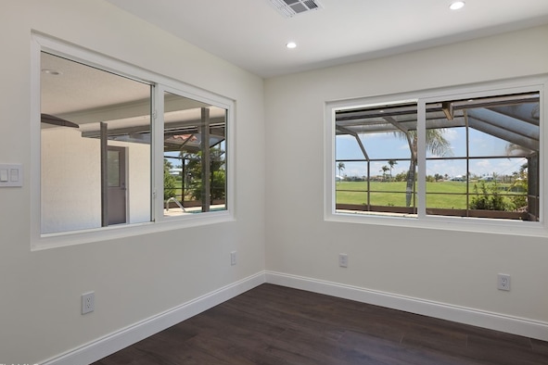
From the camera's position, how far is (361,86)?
3.44 meters

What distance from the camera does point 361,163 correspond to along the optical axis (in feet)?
11.9

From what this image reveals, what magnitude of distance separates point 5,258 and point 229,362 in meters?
1.54

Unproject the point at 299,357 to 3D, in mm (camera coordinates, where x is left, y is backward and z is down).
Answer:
(-181, -2329, 1266)

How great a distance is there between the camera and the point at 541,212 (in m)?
2.70

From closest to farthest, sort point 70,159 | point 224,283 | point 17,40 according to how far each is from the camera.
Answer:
point 17,40 → point 70,159 → point 224,283

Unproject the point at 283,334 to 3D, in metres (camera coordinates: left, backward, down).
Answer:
(-0.08, -2.65, 1.26)

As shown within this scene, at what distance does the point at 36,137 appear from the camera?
201 cm

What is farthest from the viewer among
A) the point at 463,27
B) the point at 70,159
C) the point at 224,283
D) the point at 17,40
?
the point at 224,283

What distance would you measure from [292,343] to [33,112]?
2419mm

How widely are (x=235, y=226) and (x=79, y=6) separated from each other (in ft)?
7.82

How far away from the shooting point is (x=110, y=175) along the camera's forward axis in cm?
250

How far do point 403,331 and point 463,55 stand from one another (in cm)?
250

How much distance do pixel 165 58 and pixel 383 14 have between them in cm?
182

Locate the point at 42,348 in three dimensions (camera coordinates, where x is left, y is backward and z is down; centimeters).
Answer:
(143, -198, 103)

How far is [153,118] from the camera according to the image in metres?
2.79

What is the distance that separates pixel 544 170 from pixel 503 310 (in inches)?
48.4

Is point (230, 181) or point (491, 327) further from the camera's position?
point (230, 181)

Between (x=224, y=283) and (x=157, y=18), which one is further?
(x=224, y=283)

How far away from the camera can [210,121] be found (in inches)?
135

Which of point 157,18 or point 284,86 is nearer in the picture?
point 157,18

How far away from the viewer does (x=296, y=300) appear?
3423 millimetres

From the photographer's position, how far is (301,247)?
3810mm
